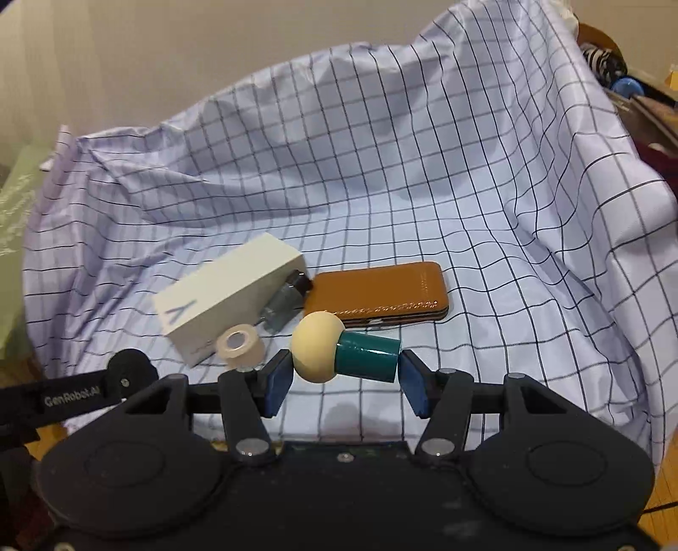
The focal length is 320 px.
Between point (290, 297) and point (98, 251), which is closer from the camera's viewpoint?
point (290, 297)

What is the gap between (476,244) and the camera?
0.389 metres

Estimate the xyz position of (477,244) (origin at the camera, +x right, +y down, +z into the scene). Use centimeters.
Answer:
(16.7, -4.6, 38.5)

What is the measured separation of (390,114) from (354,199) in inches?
6.23

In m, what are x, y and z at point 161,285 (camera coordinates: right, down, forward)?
(-0.299, 0.008, 0.445)

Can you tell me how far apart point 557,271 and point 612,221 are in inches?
5.14

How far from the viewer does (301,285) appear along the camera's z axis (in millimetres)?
349

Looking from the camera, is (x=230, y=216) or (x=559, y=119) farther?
(x=230, y=216)

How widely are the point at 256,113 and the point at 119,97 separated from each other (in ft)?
1.089

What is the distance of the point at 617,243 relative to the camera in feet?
0.601

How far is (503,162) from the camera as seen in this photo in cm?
42.8

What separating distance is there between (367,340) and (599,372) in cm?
22.8

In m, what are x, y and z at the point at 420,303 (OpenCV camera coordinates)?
(0.072, 0.023, 0.309)

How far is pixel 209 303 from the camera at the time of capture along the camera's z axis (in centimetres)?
31.3

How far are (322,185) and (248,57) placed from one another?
0.906ft

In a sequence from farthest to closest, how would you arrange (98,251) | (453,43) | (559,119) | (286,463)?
(98,251), (453,43), (559,119), (286,463)

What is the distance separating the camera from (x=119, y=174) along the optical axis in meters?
0.469

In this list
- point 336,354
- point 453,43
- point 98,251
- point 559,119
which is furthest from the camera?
point 98,251

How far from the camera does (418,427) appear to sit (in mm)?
235

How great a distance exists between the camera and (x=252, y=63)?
437 mm

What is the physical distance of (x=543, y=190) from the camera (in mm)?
344

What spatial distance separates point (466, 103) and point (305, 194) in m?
0.307
